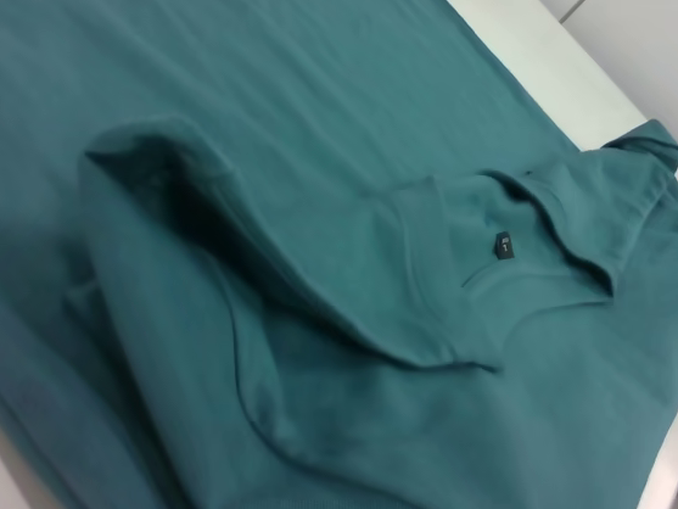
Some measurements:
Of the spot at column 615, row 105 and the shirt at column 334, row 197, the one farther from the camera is the spot at column 615, row 105.
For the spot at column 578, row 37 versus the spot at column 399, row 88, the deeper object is the spot at column 578, row 37.
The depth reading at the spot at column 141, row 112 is 277 mm.
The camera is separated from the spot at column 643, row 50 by 861 mm.
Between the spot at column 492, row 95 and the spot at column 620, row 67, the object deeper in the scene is the spot at column 620, row 67.
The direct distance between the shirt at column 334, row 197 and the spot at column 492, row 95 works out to 252 mm.
